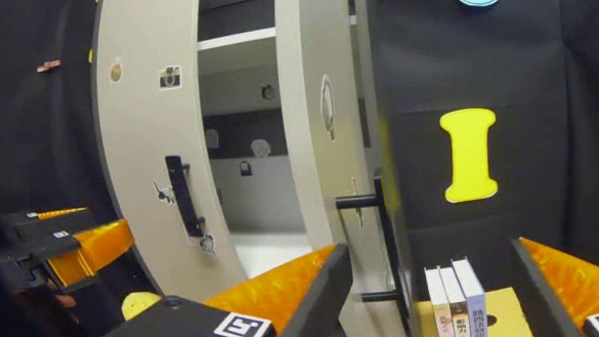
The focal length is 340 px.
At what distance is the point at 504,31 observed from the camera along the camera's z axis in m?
0.685

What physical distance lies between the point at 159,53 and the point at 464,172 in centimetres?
78.5

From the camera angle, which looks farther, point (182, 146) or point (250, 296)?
point (182, 146)

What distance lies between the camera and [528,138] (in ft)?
2.429

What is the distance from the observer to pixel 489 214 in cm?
82.1

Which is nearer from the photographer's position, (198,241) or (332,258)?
(332,258)

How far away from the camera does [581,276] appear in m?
0.080

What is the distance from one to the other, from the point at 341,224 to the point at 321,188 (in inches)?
1.80

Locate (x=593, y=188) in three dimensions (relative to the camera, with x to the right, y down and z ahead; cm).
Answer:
(75.8, 11.5, 62.5)

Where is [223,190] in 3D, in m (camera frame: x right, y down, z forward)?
(-0.198, 0.068, 0.836)

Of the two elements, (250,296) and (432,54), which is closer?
(250,296)

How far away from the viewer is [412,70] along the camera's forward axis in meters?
0.772

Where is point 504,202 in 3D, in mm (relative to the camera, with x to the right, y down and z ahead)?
(562, 135, 802)

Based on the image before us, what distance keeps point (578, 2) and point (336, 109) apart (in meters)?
0.867

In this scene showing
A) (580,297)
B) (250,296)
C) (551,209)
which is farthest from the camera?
(551,209)

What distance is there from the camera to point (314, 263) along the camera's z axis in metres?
0.144

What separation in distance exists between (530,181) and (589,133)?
23.5 centimetres

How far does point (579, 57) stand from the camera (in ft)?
1.939

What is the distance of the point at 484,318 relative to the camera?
463 millimetres

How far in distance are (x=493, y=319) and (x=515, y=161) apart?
0.501 m

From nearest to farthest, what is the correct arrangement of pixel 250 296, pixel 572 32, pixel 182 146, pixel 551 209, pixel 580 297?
pixel 580 297
pixel 250 296
pixel 182 146
pixel 572 32
pixel 551 209

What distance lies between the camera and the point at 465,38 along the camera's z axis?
719 mm

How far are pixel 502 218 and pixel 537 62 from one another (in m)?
0.532
